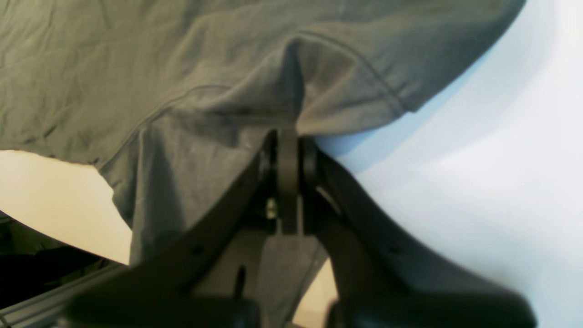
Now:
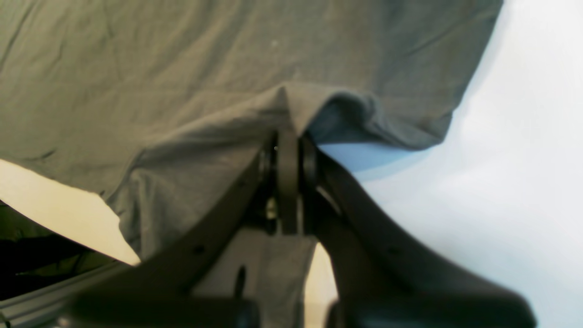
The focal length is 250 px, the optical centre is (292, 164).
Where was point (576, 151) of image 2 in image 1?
out of view
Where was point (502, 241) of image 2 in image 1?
[501, 192]
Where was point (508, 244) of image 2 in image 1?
[508, 194]
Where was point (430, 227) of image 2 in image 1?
[415, 185]
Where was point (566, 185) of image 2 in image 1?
[574, 114]
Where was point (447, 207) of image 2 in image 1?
[432, 160]
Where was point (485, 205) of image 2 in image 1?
[477, 151]
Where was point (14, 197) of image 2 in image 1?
[8, 204]
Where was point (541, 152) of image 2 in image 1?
[540, 78]
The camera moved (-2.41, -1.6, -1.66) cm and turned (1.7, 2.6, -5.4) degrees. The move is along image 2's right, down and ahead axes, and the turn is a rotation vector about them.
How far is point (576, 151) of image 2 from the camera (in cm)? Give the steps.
In image 1: out of view, so can't triangulate
Depth ≈ 11.3 cm
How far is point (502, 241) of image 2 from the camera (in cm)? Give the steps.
In image 1: (501, 192)
Lens distortion: small
Corrected for the turn = (501, 192) rotated by (-1.7, -2.6, 5.4) degrees = (480, 217)
Shift in y = 217 - 241 = -24 px
Pixels from centre = 217 - 164 = 53 px
Depth = (focal length × move down - pixels from centre × move ahead) / shift = (250 × (-1.6) - 53 × (-1.66)) / (-24) = (-400 - (-87.98)) / (-24) = -312.02 / (-24) = 13.0 cm
